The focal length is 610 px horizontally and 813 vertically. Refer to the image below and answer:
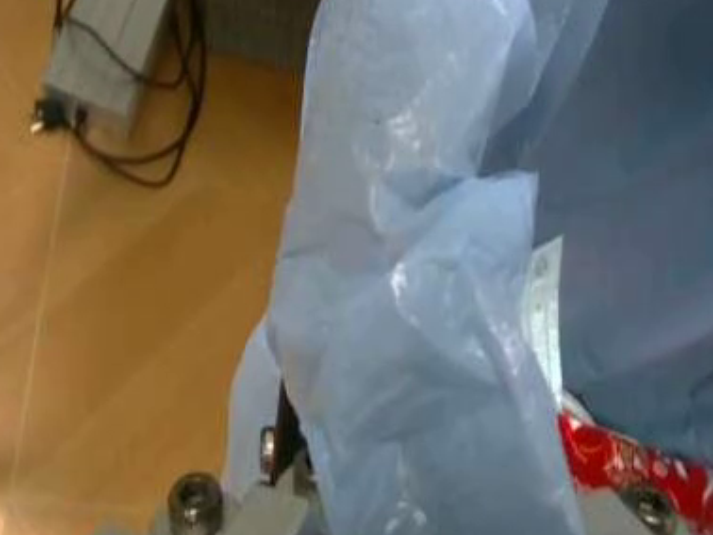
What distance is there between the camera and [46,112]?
0.92 m

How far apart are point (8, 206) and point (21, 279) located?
92 millimetres

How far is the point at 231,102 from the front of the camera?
104.9 cm

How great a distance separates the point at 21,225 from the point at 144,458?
0.32 meters

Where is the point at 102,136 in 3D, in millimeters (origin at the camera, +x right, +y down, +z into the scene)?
(-398, -154, 951)

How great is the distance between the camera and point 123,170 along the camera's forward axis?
941 mm

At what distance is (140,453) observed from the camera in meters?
0.80

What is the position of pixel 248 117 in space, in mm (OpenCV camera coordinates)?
(-184, -190, 1046)

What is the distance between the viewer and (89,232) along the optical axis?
0.89 meters

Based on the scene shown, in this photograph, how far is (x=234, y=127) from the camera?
3.384 ft

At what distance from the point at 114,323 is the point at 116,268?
0.218 feet

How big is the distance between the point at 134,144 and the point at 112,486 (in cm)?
41.1

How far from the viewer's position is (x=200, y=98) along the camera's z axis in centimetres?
103.3

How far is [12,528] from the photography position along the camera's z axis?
0.72 meters

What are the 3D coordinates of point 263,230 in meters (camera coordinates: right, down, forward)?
(-0.148, -0.043, 0.973)

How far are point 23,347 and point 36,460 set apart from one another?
0.12 meters

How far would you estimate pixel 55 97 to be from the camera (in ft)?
3.04

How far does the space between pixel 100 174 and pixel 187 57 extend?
229 millimetres
